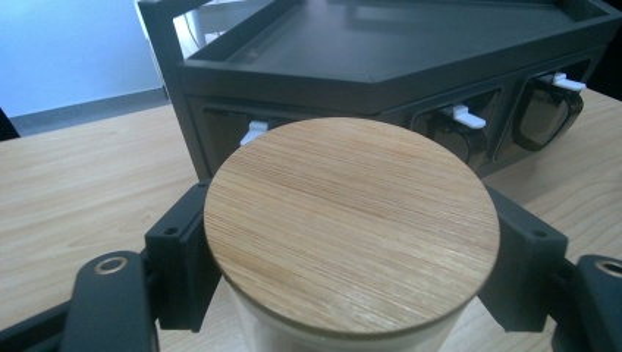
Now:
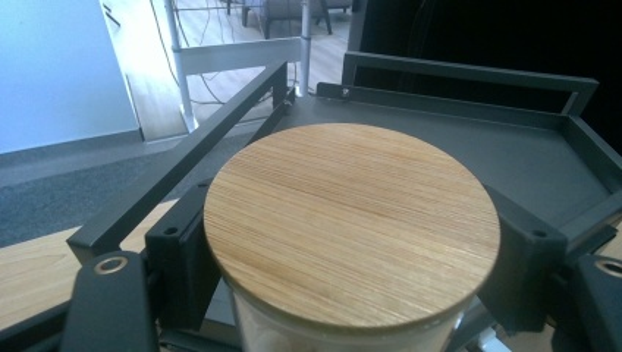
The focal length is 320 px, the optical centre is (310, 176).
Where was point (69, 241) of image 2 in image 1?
[141, 3]
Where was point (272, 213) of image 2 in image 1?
moved
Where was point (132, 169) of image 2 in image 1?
hidden
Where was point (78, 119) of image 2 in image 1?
[106, 78]
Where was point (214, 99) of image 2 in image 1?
hidden
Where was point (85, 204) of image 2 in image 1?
hidden
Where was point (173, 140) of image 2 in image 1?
hidden
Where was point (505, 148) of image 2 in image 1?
[500, 16]
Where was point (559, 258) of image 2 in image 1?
on the gripper
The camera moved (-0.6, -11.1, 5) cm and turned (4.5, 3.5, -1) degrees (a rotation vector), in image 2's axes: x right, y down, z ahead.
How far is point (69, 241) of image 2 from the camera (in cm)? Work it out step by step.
Match in image 1: (141, 3)
Lens distortion: small
Without the rotation = (141, 3) rotated by (-4.5, -3.5, 1) degrees = (125, 26)
Shift in y = 26 - 241 = -215 px
Pixels from centre = 26 - 176 = -150 px
Depth = (focal length × move down - pixels from centre × move ahead) / shift = (320 × (-11.1) - (-150) × 5) / (-215) = (-3552 - (-750)) / (-215) = -2802 / (-215) = 13.0 cm
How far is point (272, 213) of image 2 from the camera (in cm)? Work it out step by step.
Match in image 1: it moved, so can't triangulate
Estimated depth ≈ 6.2 cm
